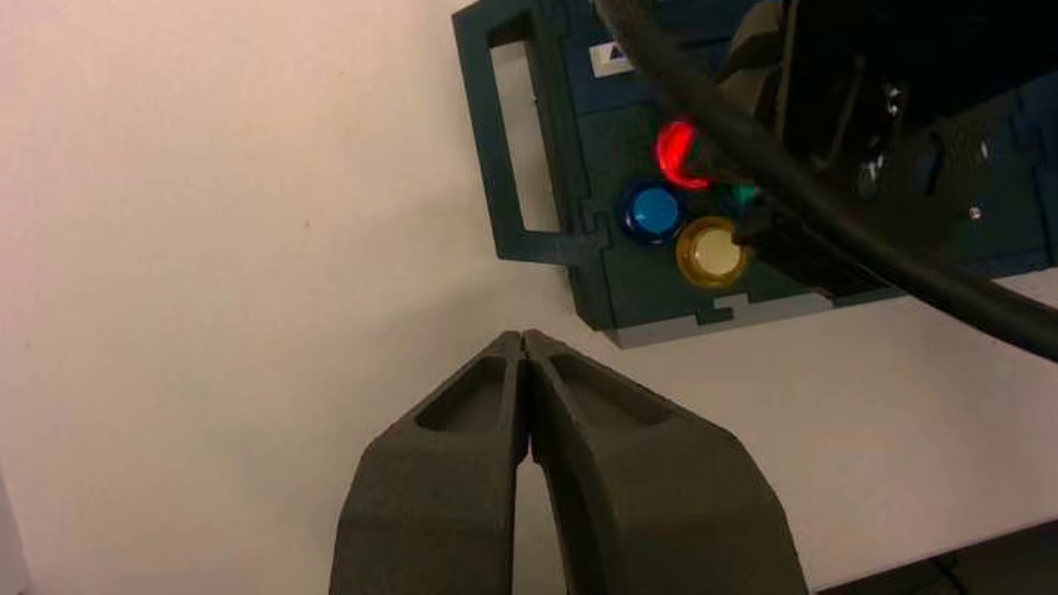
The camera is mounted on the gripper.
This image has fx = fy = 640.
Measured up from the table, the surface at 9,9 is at 0 centimeters.
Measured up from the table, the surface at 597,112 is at 9 centimeters.
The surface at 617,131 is 9 centimeters above the table.
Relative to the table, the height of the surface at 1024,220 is 9 centimeters.
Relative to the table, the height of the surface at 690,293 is 9 centimeters.
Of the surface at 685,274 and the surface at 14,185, the surface at 685,274 is higher.
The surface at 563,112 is 9 centimeters above the table.
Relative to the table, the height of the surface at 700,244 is 9 centimeters.
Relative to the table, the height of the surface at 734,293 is 9 centimeters.
